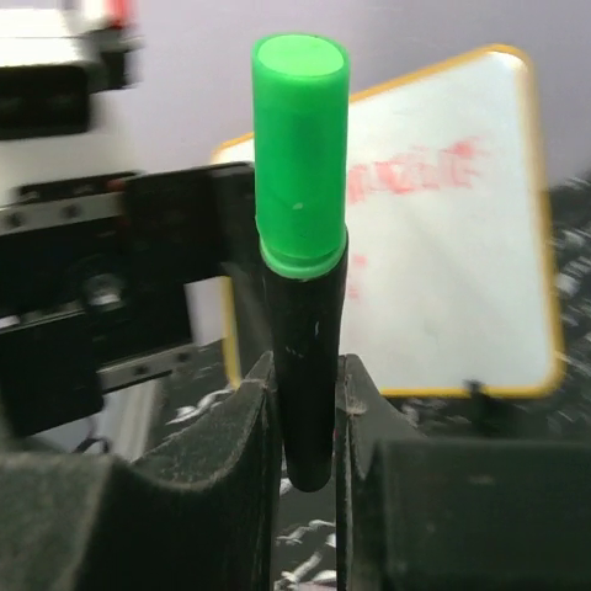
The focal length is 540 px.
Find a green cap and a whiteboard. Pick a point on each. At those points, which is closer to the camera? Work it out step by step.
Green cap: pixel (301, 62), depth ≈ 7.4 cm
Whiteboard: pixel (448, 314), depth ≈ 45.2 cm
Depths: 7.4 < 45.2
Answer: green cap
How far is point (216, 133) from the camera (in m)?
0.629
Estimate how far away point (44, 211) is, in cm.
20.4
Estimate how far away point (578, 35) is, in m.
0.634
